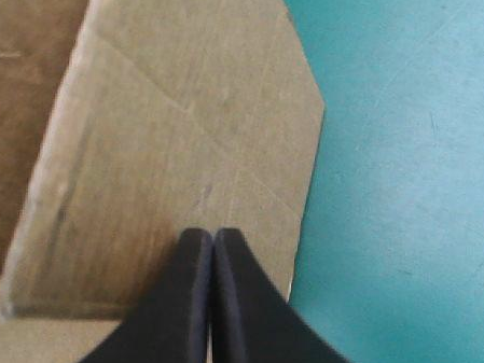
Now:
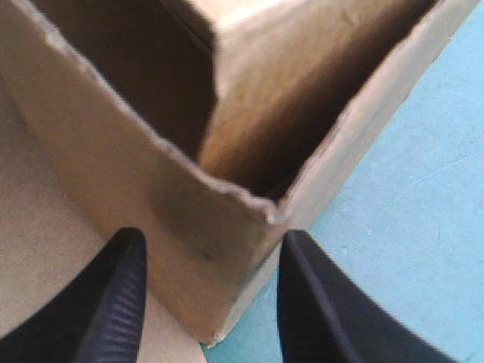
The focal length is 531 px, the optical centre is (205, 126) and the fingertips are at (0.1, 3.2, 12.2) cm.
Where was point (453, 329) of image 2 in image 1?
[473, 217]
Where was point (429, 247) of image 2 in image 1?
[425, 139]
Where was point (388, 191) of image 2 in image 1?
[367, 97]
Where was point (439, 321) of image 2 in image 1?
[455, 214]
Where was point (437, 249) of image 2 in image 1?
[434, 138]
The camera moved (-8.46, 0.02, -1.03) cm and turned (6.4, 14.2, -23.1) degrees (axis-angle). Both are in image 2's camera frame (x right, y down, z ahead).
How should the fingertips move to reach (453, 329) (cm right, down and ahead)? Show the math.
Same point in image 1: (473, 217)
Lens distortion: small
With the camera's turn undone = (473, 217) rotated by (-6.4, -14.2, 23.1) degrees = (268, 338)
Shift in x = 268 - 453 = -185 px
Pixels from centre = 268 - 205 = 63 px
Depth = (focal length · move right - pixels from centre · move ahead) / shift = (531 · (-8.46) - 63 · (-1.03)) / (-185) = (-4492.26 - (-64.89)) / (-185) = -4427.37 / (-185) = 23.9 cm
Right of the camera ≈ 11.0 cm
Down from the camera ≈ 9.0 cm
From the fingertips = (right, down, depth) - fingertips = (11.0, 9.0, 23.9) - (0.1, 3.2, 12.2) = (10.9, 5.8, 11.7) cm
Is that point where the fingertips would close? no
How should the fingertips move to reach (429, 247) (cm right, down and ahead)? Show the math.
Same point in image 1: (425, 139)
Lens distortion: small
With the camera's turn undone = (425, 139) rotated by (-6.4, -14.2, 23.1) degrees = (255, 251)
Shift in x = 255 - 429 = -174 px
Pixels from centre = 255 - 205 = 50 px
Depth = (focal length · move right - pixels from centre · move ahead) / shift = (531 · (-8.46) - 50 · (-1.03)) / (-174) = (-4492.26 - (-51.5)) / (-174) = -4440.76 / (-174) = 25.5 cm
Right of the camera ≈ 10.6 cm
Down from the camera ≈ 5.7 cm
From the fingertips = (right, down, depth) - fingertips = (10.6, 5.7, 25.5) - (0.1, 3.2, 12.2) = (10.5, 2.5, 13.3) cm
Is that point where the fingertips would close? no
